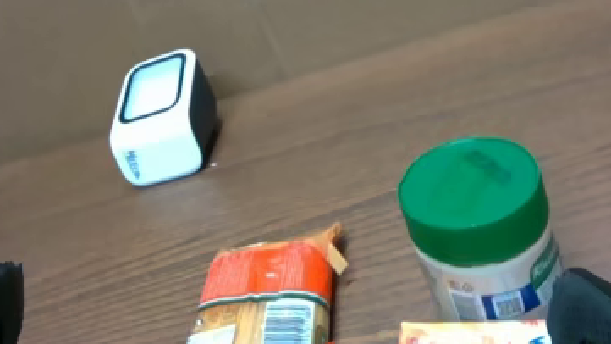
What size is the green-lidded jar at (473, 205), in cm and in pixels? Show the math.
Actual size ≈ 8.6 cm
Edges: (460, 139), (498, 320)
Size in the image = √((498 − 460)² + (320 − 139)²) = 185 px
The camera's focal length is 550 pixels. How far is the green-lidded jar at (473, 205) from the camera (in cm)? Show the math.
Distance = focal length × actual size ÷ size in the image = 550 × 8.6 ÷ 185 = 25.6 cm
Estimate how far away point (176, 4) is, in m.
0.639
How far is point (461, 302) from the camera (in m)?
0.256
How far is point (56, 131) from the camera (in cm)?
75.5
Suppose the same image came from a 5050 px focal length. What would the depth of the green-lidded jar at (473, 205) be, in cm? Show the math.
Distance = focal length × actual size ÷ size in the image = 5050 × 8.6 ÷ 185 = 234.8 cm
